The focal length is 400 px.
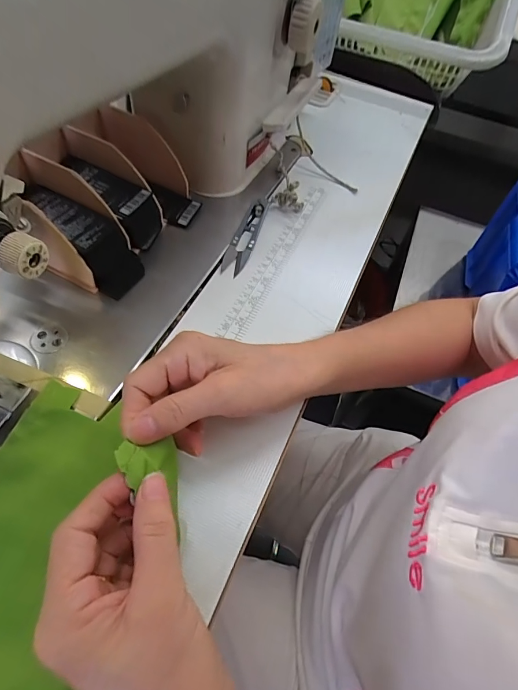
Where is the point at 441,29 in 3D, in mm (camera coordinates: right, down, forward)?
(314, -542, 686)

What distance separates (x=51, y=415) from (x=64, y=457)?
1.26 inches

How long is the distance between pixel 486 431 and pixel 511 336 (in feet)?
0.360

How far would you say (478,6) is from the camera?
62.9 centimetres

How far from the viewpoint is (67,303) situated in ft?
1.058

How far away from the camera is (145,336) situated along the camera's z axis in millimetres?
324

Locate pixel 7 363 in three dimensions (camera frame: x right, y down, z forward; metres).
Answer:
(-0.182, 0.014, 0.288)

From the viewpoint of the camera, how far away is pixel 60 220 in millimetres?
319

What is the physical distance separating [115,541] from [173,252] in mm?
249

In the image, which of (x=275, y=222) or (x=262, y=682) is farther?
(x=275, y=222)

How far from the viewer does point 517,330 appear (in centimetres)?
28.8

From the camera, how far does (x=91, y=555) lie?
0.585 feet

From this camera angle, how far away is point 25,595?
0.209 metres

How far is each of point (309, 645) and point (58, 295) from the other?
1.148 feet

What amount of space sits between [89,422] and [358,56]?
2.110 ft

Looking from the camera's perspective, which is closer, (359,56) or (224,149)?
(224,149)

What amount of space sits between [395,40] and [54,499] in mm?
676

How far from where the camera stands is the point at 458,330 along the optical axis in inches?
12.96

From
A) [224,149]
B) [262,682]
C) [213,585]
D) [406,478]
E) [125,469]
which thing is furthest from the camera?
[224,149]

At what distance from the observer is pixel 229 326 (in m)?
0.332

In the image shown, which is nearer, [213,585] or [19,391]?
[213,585]

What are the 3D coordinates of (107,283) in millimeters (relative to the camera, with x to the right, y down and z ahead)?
(-124, -50, 328)

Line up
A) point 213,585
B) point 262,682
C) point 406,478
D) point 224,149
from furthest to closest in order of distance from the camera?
point 224,149, point 262,682, point 406,478, point 213,585
